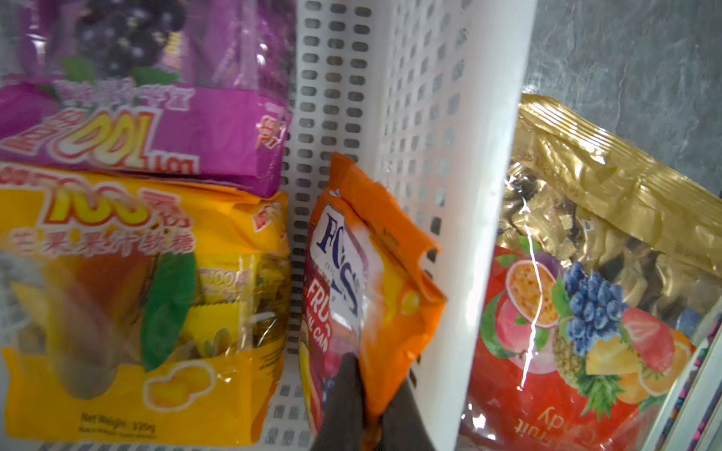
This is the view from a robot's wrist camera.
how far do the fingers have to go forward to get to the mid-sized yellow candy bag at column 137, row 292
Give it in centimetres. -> 3.2 cm
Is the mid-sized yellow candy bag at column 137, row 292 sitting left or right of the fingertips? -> left
